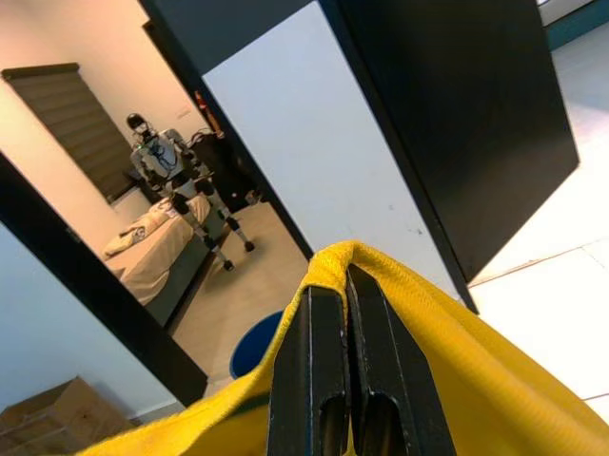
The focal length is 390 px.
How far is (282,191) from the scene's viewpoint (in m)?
1.046

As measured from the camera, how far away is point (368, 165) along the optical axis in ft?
3.261

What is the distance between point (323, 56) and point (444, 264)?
0.661m

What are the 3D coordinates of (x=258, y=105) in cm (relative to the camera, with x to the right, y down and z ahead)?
(-10.8, -28.7, 94.3)

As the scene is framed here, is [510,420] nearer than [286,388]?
No

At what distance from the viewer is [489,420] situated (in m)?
0.099

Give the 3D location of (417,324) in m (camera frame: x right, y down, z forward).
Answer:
(0.030, 0.026, 0.100)

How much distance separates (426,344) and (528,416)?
1.19 inches

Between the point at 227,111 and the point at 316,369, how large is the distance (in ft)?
3.118

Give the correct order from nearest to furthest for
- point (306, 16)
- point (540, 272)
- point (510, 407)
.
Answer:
1. point (510, 407)
2. point (306, 16)
3. point (540, 272)

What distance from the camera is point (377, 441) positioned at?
7.0 centimetres

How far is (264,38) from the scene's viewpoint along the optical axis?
2.869 ft

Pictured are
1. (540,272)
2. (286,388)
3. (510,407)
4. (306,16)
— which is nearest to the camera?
(286,388)

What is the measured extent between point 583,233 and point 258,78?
1090mm

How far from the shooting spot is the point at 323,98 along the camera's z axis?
926 mm

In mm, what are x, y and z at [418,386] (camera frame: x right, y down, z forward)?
(21, 29, 69)

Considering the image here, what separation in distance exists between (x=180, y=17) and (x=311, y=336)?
0.989 metres

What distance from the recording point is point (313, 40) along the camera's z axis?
2.859 feet

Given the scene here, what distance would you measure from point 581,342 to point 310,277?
3.694ft

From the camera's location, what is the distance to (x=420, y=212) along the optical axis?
1.040m

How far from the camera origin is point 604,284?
103.0 centimetres

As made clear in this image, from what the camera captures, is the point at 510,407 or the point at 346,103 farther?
the point at 346,103

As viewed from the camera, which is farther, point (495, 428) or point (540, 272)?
point (540, 272)
